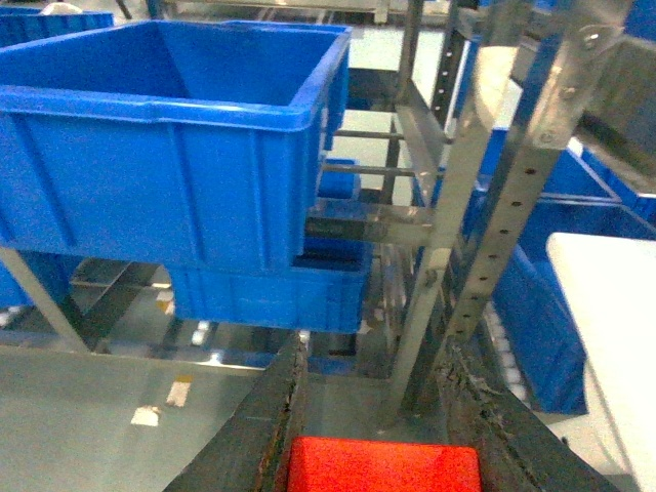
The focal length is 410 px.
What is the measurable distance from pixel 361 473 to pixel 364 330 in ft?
3.742

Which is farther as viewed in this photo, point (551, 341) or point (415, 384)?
point (415, 384)

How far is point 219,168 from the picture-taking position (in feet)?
1.124

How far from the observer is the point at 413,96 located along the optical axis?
99.7cm

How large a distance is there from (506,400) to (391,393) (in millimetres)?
813

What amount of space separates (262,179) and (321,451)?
0.294 m

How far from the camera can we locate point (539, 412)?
69.4cm

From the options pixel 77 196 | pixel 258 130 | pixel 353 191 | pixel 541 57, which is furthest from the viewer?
pixel 353 191

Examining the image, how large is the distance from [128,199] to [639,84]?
474 mm

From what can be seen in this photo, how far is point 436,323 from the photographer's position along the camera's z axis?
31.58 inches

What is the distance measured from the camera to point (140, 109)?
0.996 feet

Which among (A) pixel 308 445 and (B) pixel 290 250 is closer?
(A) pixel 308 445

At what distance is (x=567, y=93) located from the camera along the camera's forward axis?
0.437 m

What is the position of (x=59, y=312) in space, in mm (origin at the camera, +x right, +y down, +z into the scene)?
(-515, 102, 764)

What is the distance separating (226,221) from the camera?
1.237 ft

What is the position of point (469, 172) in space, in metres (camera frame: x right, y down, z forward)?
(0.160, -0.102, 0.494)

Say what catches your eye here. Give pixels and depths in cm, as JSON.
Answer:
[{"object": "magnetic block", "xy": [381, 468], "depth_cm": 7.3}, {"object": "large deep blue crate", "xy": [165, 154], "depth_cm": 33.7}]

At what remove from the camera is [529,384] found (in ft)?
2.427
